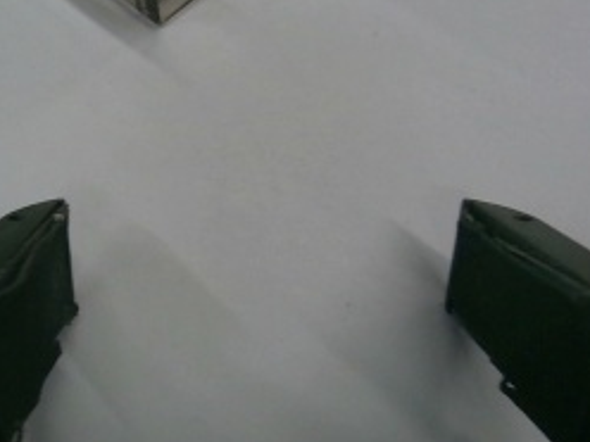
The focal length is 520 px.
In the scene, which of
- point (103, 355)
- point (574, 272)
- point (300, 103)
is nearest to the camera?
point (574, 272)

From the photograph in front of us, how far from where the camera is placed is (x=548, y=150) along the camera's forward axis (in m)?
0.129

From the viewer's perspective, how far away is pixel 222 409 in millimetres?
99

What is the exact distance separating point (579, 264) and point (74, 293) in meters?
0.088

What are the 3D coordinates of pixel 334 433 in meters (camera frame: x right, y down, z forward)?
(0.007, 0.039, 0.100)

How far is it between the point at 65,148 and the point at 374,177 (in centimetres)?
7.2

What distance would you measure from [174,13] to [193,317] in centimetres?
8.1

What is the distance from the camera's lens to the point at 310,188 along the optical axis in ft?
0.388

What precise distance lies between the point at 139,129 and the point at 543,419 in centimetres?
9.5

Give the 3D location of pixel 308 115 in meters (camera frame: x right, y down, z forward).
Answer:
(0.003, -0.026, 0.126)

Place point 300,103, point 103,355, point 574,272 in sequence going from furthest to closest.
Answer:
point 300,103, point 103,355, point 574,272

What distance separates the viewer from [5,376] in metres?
0.061

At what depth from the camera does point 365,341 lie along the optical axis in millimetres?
107

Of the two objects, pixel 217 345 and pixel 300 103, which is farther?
pixel 300 103

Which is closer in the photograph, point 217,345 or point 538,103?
point 217,345

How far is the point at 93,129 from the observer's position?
0.384 ft

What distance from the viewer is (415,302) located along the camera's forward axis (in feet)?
0.365

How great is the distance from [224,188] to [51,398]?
56 mm

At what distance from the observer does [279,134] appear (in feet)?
0.404

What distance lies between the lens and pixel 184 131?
0.394ft

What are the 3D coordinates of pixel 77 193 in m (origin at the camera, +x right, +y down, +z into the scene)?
(-0.049, -0.006, 0.111)

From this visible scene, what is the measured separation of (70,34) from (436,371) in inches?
4.63

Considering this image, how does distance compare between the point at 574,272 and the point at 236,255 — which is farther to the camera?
the point at 236,255
